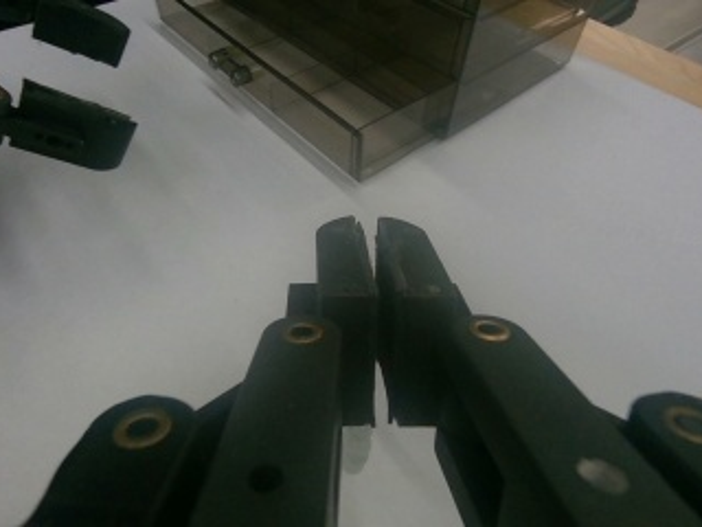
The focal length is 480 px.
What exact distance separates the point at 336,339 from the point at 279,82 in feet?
0.72

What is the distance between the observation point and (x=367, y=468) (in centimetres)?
16.6

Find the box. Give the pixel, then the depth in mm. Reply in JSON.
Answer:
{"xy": [363, 75], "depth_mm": 308}

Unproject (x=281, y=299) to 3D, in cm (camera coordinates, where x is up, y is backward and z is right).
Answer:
(-1.6, -20.8, -3.0)

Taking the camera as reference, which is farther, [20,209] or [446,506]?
[20,209]

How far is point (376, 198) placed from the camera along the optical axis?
0.25 metres

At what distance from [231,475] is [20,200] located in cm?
25.1

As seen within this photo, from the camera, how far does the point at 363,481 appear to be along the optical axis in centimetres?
16.4

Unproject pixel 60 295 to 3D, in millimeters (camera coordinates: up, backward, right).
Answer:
(-14, -204, -128)

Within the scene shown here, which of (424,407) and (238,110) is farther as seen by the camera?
(238,110)

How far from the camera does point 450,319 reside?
79mm

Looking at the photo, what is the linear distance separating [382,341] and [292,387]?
3.0 cm

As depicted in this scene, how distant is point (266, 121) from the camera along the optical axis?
11.23 inches

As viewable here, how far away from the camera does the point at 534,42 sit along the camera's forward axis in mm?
280

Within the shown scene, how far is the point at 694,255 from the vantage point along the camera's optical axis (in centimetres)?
23.4

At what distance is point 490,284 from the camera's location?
21.8cm

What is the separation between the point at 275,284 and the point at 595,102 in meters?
0.24

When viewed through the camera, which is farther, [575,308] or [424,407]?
[575,308]
